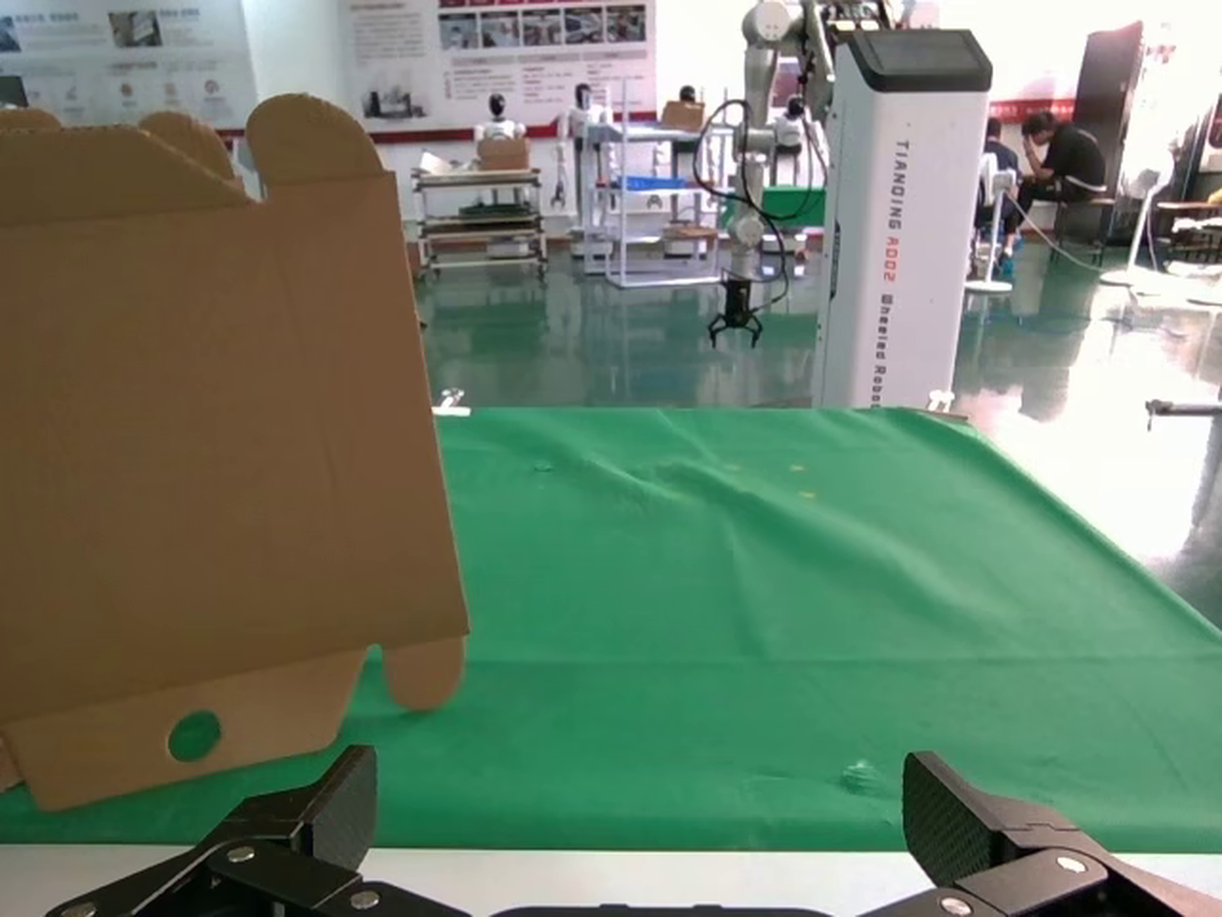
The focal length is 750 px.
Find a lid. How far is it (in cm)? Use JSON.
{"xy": [212, 440], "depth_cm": 29.9}
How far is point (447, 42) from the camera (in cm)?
466.2
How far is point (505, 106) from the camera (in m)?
4.80
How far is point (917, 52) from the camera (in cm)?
120.3
